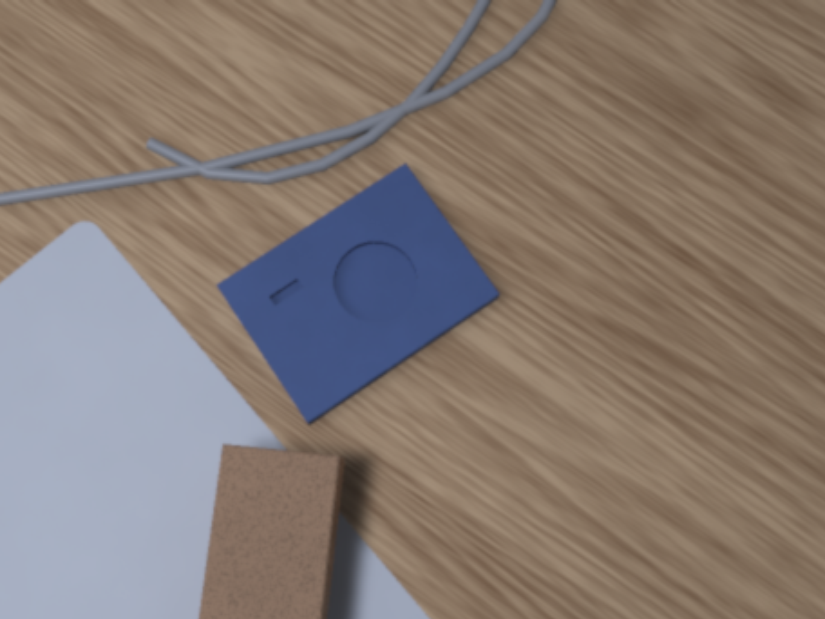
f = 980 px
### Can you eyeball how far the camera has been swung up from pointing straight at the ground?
~12 degrees

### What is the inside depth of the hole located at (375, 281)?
~0.4 cm

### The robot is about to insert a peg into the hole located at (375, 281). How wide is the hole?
~3.7 cm

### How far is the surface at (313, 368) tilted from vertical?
~90 degrees

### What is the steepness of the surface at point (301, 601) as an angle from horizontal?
~0 degrees

